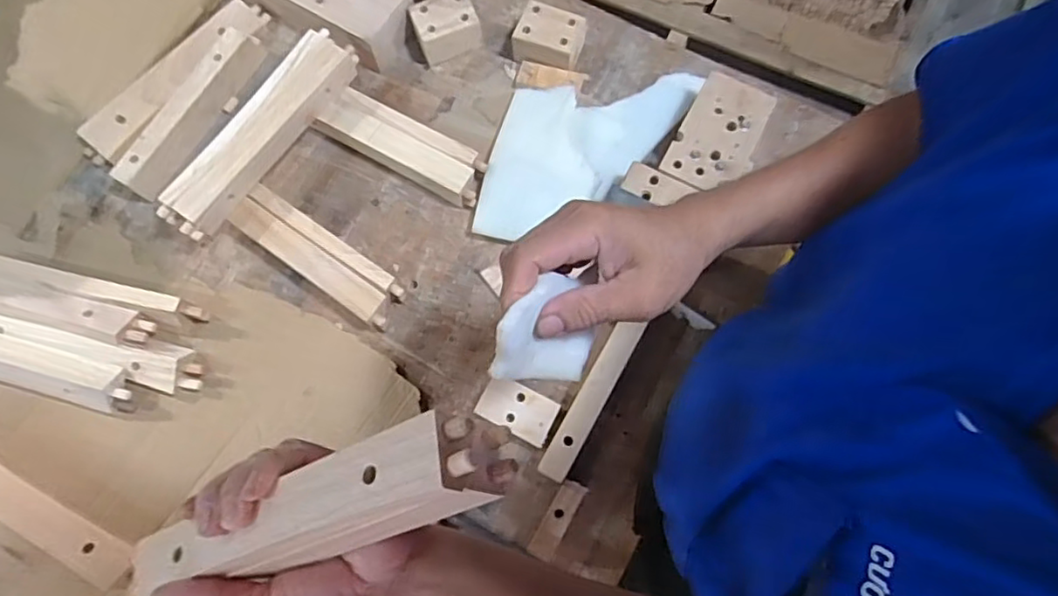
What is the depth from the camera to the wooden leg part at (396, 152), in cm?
73.9
